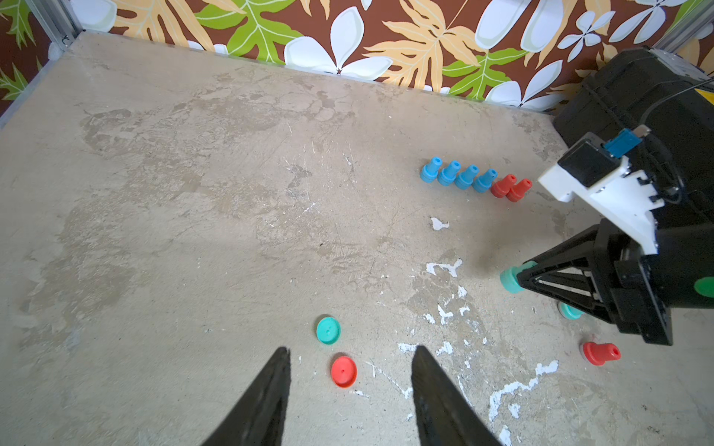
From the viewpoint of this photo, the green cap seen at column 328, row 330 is 10.7 in away.
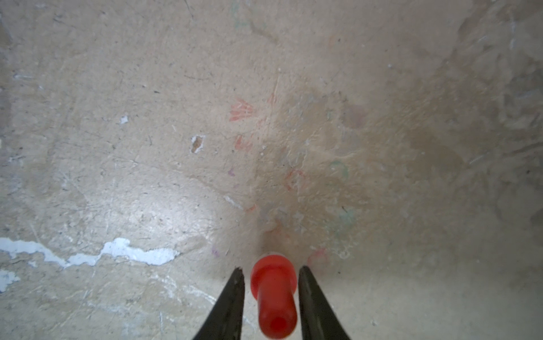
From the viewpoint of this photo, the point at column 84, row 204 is 4.1 in away.
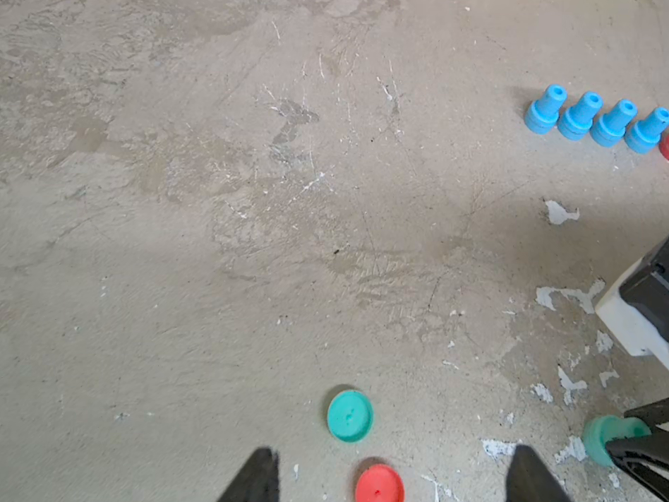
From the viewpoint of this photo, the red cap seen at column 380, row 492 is 10.6 in away.
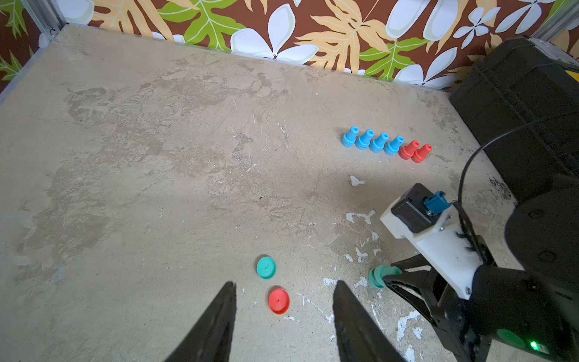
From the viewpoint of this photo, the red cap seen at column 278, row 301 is 10.1 in away.
